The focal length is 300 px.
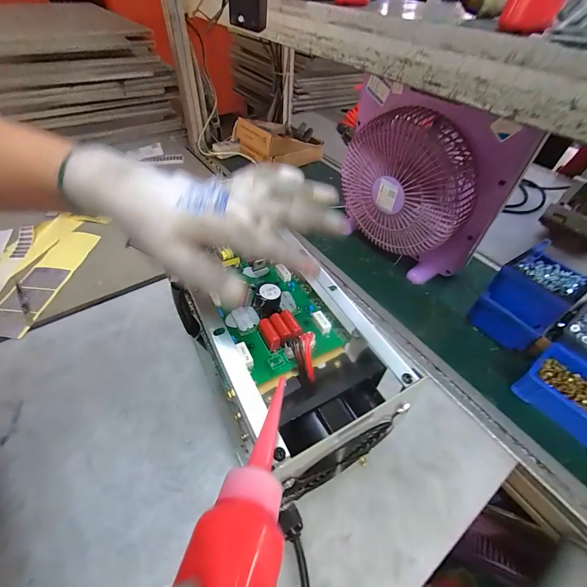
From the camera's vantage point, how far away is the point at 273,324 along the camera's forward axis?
272 millimetres

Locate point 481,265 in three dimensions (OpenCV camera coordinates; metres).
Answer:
(0.434, -0.064, 0.682)

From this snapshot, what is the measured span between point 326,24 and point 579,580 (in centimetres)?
76.1

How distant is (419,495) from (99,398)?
45.6 cm

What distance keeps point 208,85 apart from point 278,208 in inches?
34.44

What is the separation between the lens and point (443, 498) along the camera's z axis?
14.46 inches

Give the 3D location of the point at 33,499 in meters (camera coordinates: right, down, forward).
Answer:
(-0.305, 0.242, 0.347)

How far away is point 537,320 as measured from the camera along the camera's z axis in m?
0.470

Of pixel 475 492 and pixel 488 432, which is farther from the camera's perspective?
pixel 488 432

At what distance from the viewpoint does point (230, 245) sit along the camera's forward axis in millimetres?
211

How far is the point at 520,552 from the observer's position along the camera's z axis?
0.688m

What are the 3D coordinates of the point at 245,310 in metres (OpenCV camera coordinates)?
(-0.048, 0.017, 0.298)

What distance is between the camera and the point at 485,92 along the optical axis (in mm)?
309

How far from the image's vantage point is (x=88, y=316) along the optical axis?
0.526 m

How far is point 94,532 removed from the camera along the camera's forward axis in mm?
325

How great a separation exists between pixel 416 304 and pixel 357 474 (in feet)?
1.106

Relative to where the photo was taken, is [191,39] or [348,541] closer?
[348,541]

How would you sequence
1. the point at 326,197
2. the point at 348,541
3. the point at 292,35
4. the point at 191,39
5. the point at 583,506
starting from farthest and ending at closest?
the point at 191,39, the point at 292,35, the point at 583,506, the point at 348,541, the point at 326,197

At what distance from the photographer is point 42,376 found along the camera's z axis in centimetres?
44.8

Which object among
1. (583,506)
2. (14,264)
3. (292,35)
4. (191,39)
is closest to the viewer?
(583,506)

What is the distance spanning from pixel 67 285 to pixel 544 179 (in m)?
1.450

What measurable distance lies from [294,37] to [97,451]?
670mm
